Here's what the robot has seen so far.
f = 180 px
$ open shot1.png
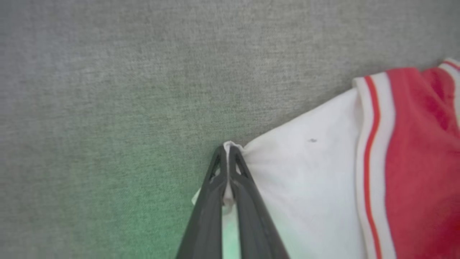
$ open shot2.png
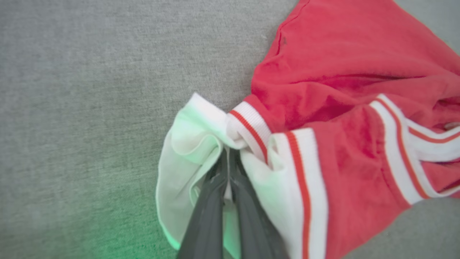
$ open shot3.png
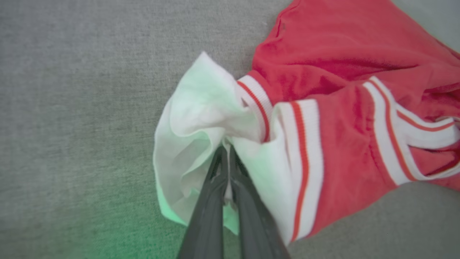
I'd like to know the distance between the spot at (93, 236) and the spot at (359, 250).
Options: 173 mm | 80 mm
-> 173 mm
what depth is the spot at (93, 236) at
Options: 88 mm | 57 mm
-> 88 mm
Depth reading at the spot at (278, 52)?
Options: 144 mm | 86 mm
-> 144 mm
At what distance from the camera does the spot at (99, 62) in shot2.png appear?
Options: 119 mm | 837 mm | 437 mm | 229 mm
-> 119 mm
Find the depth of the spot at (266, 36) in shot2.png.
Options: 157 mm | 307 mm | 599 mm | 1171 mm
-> 157 mm
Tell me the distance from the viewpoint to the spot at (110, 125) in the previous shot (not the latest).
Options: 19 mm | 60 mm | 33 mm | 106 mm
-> 106 mm
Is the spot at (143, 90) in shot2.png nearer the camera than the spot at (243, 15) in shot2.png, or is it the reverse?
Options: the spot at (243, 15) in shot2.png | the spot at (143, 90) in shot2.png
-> the spot at (143, 90) in shot2.png
